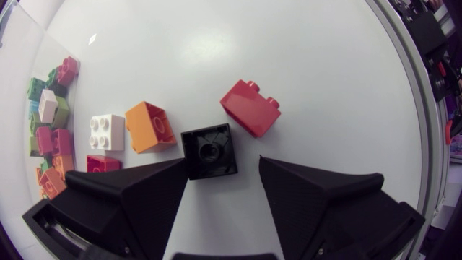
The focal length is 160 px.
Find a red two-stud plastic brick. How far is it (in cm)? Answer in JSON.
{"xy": [251, 108], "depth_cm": 9.2}
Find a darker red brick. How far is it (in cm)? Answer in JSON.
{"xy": [103, 162], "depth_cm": 11.5}
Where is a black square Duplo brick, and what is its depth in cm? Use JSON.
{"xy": [209, 144], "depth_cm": 9.7}
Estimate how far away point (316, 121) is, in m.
0.115
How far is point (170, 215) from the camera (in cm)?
7.2
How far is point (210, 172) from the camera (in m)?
0.098
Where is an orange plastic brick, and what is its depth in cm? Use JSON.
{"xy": [149, 126], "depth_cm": 9.8}
